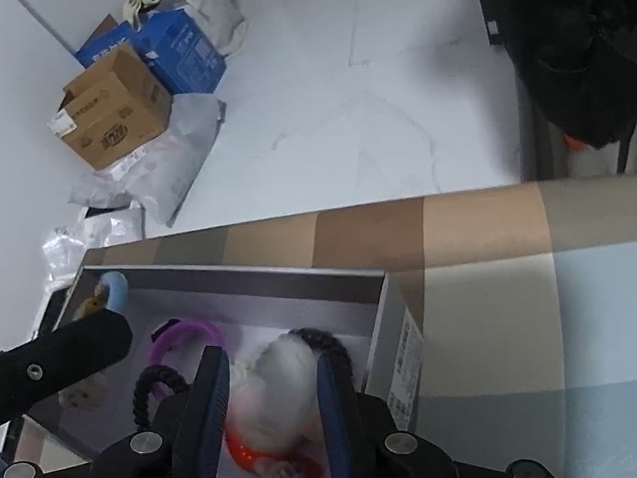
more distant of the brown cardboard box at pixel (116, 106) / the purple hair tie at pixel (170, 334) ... The brown cardboard box.
